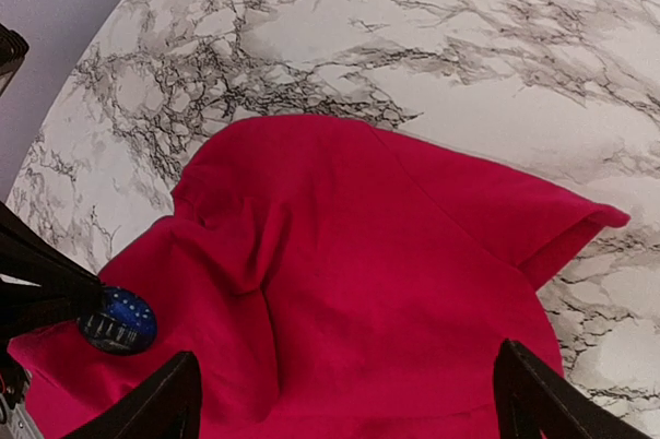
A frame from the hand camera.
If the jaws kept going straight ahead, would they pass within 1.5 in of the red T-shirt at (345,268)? No.
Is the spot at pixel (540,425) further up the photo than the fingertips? No.
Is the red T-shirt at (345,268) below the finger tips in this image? No.
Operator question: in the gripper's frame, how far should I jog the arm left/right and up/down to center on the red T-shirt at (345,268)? Move the gripper 0.3 cm to the right and 6.1 cm down.
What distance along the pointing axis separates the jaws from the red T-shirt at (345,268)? Close to 12.3 cm.
